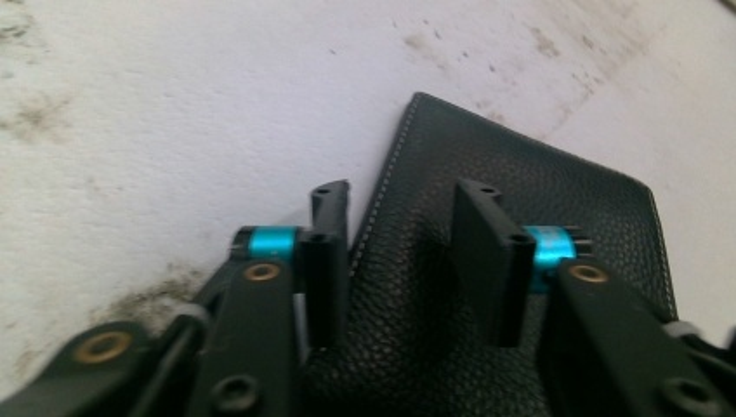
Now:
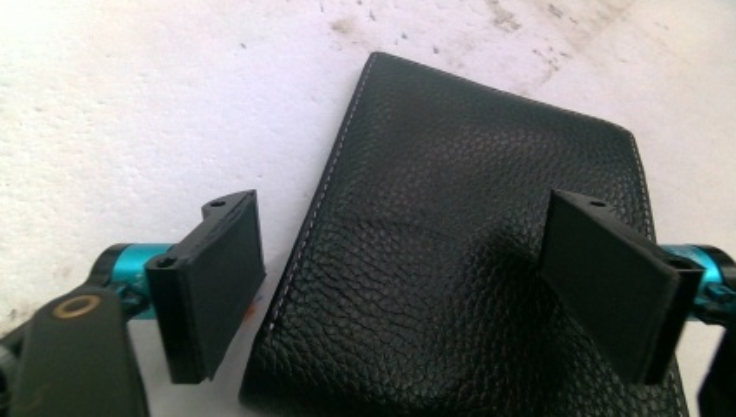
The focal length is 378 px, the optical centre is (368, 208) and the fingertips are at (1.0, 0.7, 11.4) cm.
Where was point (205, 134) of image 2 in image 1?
[308, 126]
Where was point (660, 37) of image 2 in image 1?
[674, 71]
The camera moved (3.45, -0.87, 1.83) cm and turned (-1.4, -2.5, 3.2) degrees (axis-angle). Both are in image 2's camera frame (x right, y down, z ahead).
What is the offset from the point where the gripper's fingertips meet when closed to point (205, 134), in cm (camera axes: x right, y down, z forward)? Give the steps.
Same point in image 1: (308, 126)
Lens distortion: small
Without the rotation = (308, 126) rotated by (1.4, 2.5, -3.2) degrees = (320, 120)
Shift in x = 320 - 205 = 115 px
Pixels from centre = 320 - 368 = -48 px
Depth = (focal length · move right - pixels from centre · move ahead) / shift = (378 · 3.45 - (-48) · 1.83) / 115 = (1304.1 - (-87.84)) / 115 = 1391.94 / 115 = 12.1 cm
Right of the camera = (x - centre x) · depth / focal length = (205 - 368) · 12.1 / 378 = -5.2 cm
Down from the camera = (y - centre y) · depth / focal length = (134 - 208) · 12.1 / 378 = -2.4 cm
Offset = (right, down, depth) - fingertips = (-5.2, -2.4, 12.1) - (1.0, 0.7, 11.4) = (-6.2, -3.1, 0.7) cm
Between the fingers? no
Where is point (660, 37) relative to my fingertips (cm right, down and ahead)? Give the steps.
Same point in image 1: (674, 71)
Lens distortion: small
Without the rotation = (674, 71) rotated by (1.4, 2.5, -3.2) degrees = (697, 37)
Shift in x = 697 - 660 = 37 px
Pixels from centre = 697 - 368 = 329 px
Depth = (focal length · move right - pixels from centre · move ahead) / shift = (378 · 3.45 - 329 · 1.83) / 37 = (1304.1 - 602.07) / 37 = 702.03 / 37 = 19.0 cm
Right of the camera ≈ 14.9 cm
Down from the camera ≈ -8.7 cm
Offset = (right, down, depth) - fingertips = (14.9, -8.7, 19.0) - (1.0, 0.7, 11.4) = (13.9, -9.4, 7.6) cm
Between the fingers? no
